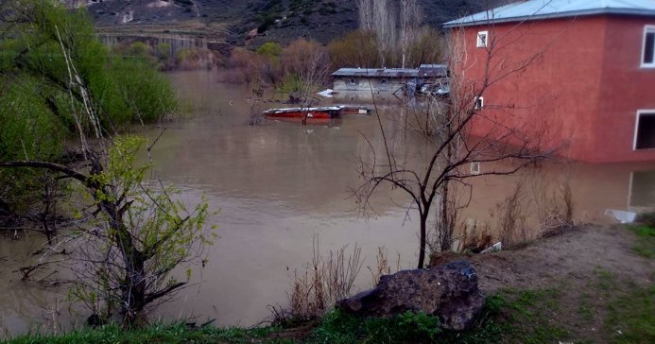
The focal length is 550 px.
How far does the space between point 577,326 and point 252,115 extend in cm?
2088

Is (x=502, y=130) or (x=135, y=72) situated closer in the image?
(x=502, y=130)

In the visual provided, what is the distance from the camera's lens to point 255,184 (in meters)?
14.2

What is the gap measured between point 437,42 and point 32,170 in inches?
706

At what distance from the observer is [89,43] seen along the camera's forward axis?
1810 centimetres

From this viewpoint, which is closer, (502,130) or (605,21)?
(605,21)

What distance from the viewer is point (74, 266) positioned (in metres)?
8.65

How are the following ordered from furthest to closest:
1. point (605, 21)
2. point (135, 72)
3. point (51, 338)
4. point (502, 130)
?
point (135, 72) → point (502, 130) → point (605, 21) → point (51, 338)

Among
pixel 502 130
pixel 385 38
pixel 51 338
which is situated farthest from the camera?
pixel 385 38

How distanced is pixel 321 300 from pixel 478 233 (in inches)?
137

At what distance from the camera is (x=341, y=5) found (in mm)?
56228

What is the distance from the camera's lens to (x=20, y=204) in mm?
10225

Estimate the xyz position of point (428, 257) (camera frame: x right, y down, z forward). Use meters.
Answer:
(1.58, 1.34, 8.61)

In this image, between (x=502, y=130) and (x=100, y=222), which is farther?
(x=502, y=130)

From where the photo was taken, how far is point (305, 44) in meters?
42.6

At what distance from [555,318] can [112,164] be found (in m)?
4.89

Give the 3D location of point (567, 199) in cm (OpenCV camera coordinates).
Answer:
(382, 44, 877)

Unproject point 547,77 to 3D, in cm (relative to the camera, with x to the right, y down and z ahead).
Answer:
(625, -269, 1565)

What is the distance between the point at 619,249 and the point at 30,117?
1077cm

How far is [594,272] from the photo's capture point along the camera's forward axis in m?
6.15

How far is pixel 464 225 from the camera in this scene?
29.8 ft

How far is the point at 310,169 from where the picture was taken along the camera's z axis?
51.9 ft

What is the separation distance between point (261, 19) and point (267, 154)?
46.7 metres
